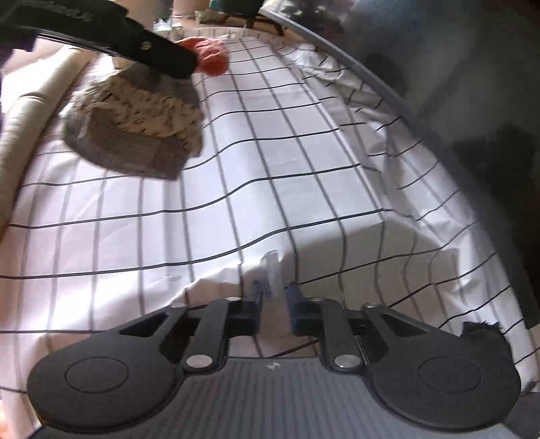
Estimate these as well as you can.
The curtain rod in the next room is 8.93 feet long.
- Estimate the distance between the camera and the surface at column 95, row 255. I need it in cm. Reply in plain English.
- The depth of the surface at column 95, row 255 is 16.1 cm.
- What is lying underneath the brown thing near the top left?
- A white cloth with dark lines.
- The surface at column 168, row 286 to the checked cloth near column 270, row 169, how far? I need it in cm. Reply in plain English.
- The actual distance between the surface at column 168, row 286 and the checked cloth near column 270, row 169 is close to 12.2 cm.
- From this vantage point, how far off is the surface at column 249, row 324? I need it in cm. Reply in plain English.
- The camera is separated from the surface at column 249, row 324 by 8.9 cm.
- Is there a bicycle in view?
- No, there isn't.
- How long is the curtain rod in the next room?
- The curtain rod is 8.93 feet long.
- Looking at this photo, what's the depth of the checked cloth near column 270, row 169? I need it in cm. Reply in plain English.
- Seen from the camera, the checked cloth near column 270, row 169 lies at a depth of 20.7 cm.
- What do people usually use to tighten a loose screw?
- A screwdriver.
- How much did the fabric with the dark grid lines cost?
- The photo can't tell me that.
